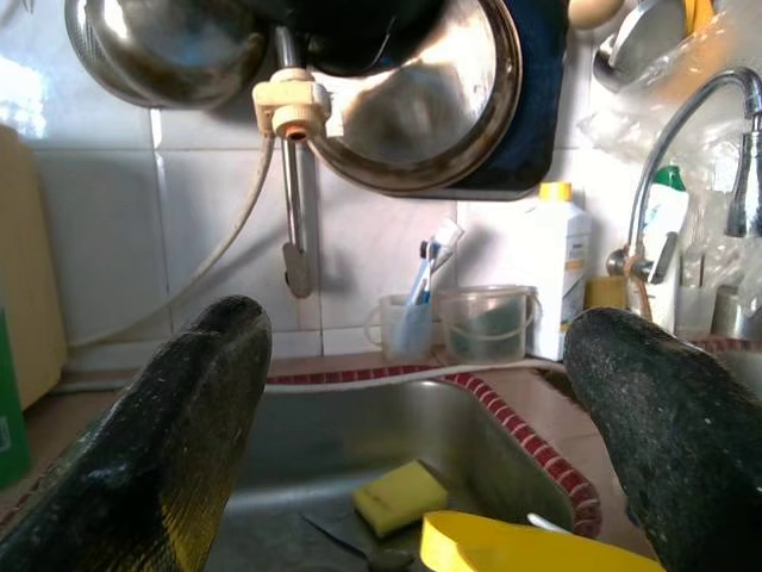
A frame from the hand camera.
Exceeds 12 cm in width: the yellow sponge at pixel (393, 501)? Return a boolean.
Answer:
False
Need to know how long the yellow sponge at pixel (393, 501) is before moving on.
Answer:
Approx. 10 cm
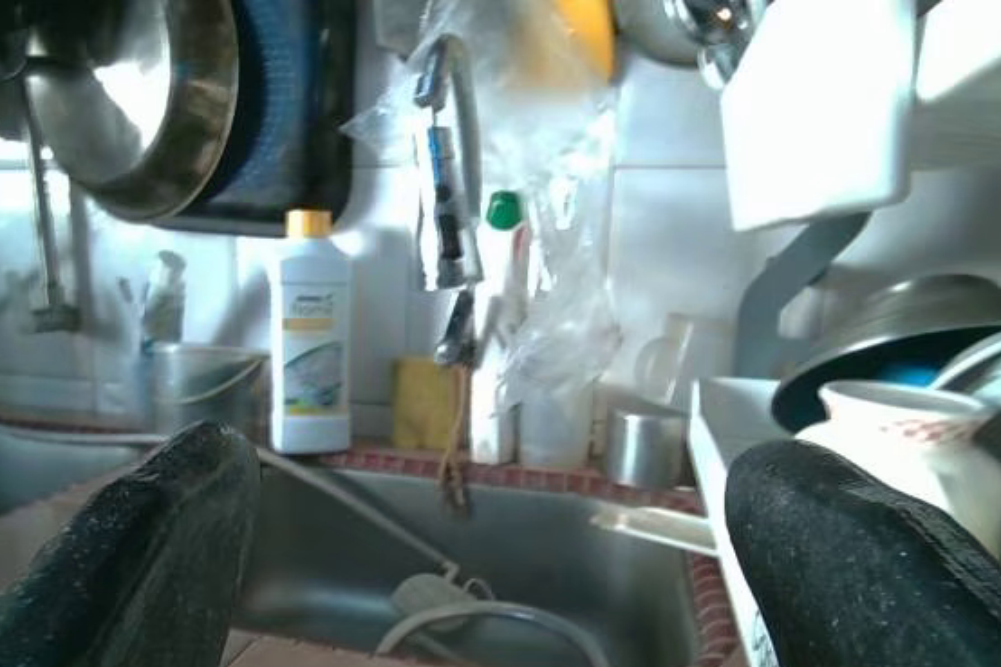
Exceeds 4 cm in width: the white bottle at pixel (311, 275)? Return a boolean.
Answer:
True
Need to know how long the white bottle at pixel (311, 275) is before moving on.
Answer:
Approx. 22 cm
